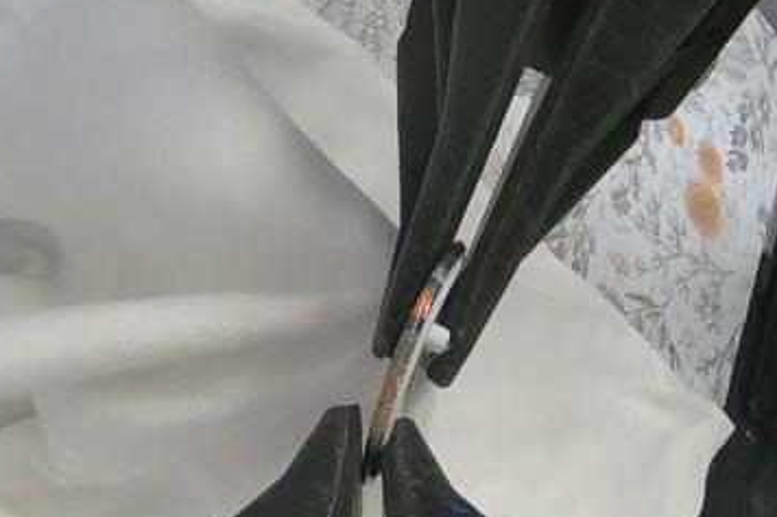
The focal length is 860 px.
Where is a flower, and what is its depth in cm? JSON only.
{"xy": [699, 197], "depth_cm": 55.4}
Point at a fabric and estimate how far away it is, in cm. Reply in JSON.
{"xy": [142, 310], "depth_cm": 21.2}
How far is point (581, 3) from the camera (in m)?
0.144
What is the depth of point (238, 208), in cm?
22.1
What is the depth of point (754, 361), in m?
0.544
